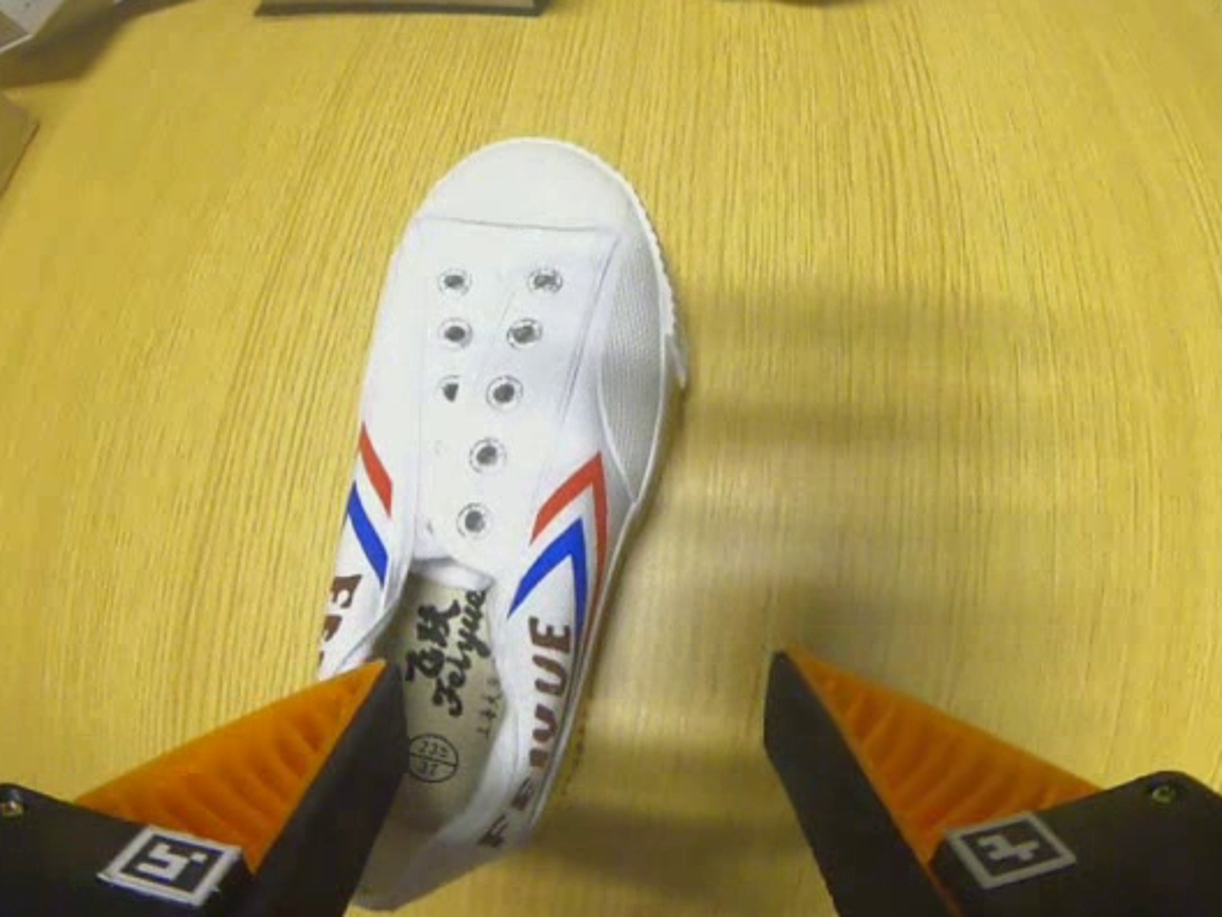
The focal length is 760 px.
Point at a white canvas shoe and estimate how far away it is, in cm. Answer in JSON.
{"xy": [521, 378], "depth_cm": 18.7}
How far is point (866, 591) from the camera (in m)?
0.204
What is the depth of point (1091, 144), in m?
0.242
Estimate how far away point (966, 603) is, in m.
0.197
